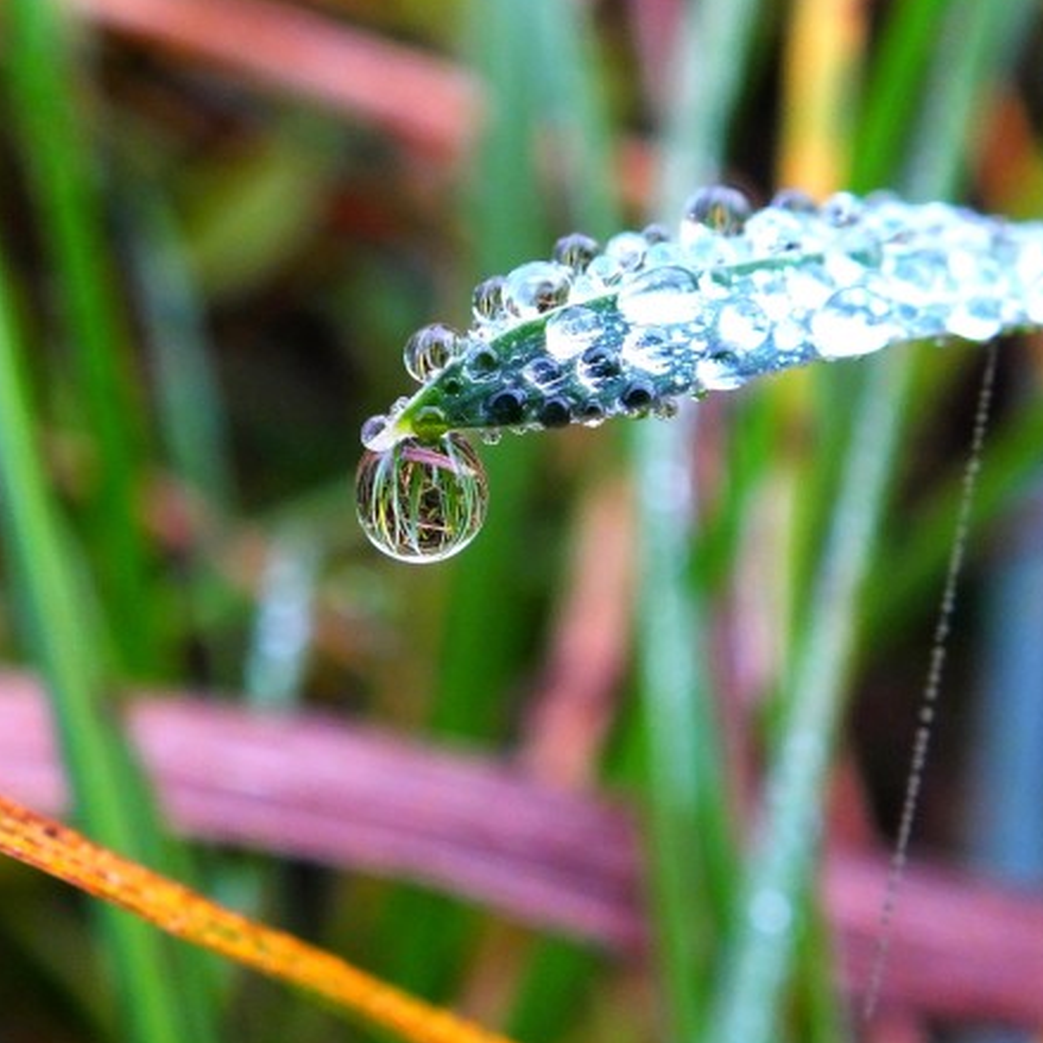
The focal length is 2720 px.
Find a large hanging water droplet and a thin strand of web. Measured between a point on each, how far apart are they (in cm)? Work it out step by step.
Large hanging water droplet: pixel (421, 497), depth ~ 6.0 cm
Thin strand of web: pixel (930, 683), depth ~ 7.4 cm
Gap in the image plane ~ 1.4 cm
Depth gap = 7.4 - 6.0 = 1.4 cm
Distance = sqrt(gap in the image plane**2 + depth gap**2) = sqrt(1.4**2 + 1.4**2) = 2.0 cm
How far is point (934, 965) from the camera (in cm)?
10.3
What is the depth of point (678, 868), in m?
0.100
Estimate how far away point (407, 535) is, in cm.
6.0
